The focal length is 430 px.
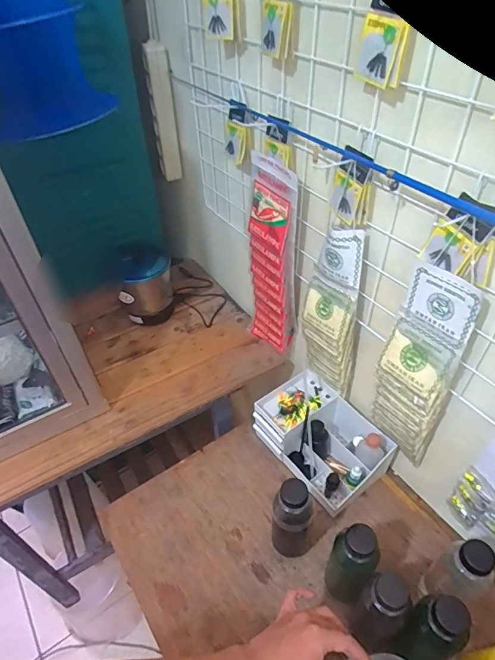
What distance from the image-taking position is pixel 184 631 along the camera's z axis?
65.5cm

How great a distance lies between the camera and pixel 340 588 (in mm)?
635

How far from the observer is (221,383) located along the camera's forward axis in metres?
0.881

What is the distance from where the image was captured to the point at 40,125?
0.711m

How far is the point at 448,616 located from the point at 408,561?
0.221 meters

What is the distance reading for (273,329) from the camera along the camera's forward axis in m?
0.901

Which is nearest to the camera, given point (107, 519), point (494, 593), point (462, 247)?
point (462, 247)

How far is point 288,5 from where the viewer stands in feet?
1.721

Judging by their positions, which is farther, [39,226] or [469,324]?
[39,226]

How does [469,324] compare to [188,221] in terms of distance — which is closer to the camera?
[469,324]

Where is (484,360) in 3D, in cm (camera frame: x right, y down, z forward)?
(29.9, 3.9, 53.8)

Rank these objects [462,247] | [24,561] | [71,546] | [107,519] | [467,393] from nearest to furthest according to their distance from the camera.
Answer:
[462,247] < [467,393] < [107,519] < [24,561] < [71,546]

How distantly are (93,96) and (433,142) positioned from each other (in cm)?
59.1

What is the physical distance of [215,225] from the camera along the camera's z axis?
1.056 meters

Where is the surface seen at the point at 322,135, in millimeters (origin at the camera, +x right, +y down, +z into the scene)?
(105, -274, 603)

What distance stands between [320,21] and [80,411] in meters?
0.712

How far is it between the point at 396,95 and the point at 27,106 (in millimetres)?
556

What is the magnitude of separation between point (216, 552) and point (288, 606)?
220mm

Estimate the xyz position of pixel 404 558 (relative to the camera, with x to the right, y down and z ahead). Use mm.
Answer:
(261, 380, 711)

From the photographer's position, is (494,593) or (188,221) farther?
(188,221)

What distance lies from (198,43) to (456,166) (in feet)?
1.696

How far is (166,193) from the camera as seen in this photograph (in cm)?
104.1

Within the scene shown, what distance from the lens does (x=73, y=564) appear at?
1.039 metres
